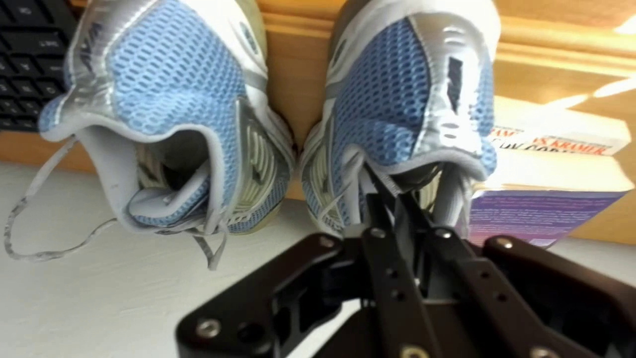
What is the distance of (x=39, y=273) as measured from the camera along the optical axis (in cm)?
37.6

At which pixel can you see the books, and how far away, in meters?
(544,207), 0.259 meters

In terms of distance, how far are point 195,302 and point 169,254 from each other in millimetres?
60

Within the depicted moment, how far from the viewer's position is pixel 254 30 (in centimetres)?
19.6

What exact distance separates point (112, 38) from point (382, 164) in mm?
116

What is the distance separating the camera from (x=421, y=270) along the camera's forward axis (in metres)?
0.133

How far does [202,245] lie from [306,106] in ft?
0.694

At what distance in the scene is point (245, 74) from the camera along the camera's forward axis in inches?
7.88

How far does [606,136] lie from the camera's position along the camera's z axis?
0.244 meters

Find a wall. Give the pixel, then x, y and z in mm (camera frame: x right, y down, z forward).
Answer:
(124,298), at (-199, 119, 370)

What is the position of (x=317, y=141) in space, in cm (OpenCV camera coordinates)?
(-0.2, -2.8, 26.0)

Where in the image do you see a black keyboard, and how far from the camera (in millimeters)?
(30, 65), 236 millimeters

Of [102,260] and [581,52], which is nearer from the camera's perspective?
[581,52]

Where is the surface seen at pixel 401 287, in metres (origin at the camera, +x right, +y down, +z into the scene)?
(0.020, 0.027, 0.092)

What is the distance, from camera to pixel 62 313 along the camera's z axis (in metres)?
0.360

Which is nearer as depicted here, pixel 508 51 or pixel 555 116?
pixel 508 51

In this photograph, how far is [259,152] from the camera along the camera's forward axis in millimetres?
233

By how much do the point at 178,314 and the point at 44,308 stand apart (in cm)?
13.1

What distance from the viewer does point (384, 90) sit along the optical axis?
14.9 cm

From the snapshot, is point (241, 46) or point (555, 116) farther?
point (555, 116)
